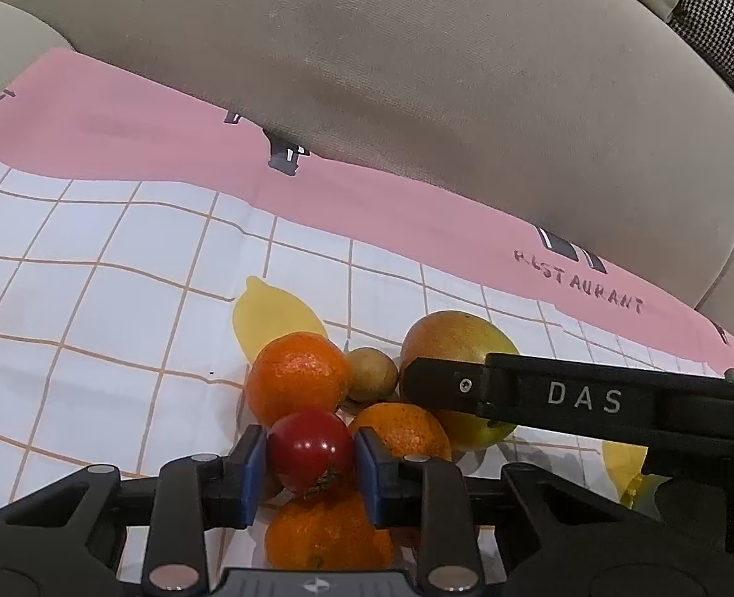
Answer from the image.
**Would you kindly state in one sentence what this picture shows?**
The picture shows a gripper closing around a tomato amid a cluster of fruit on a patterned cloth.

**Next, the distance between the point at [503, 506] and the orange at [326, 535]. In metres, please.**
0.069

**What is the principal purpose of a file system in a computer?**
A file system organises how data is stored, named and retrieved on a storage device.

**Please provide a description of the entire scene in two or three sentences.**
A black gripper with blue-grey fingertips is positioned around a small, glossy red tomato. Several orange citrus fruits, a small round brown fruit and a larger yellow-green fruit with a reddish blush lie nearby on a white cloth with a brown grid pattern and a pink border. A smooth beige-grey upholstered surface fills the upper part of the view.

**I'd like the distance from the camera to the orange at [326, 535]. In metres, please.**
0.137

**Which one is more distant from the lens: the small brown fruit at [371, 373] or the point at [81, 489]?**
small brown fruit at [371, 373]

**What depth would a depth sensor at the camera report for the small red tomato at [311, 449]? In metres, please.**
0.141

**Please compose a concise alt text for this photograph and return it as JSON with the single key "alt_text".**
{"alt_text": "A black gripper with its fingers around a red tomato, among assorted fruit on a grid-patterned cloth with a pink border."}

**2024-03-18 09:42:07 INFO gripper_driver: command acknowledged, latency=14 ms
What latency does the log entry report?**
The reported latency is 14 ms.

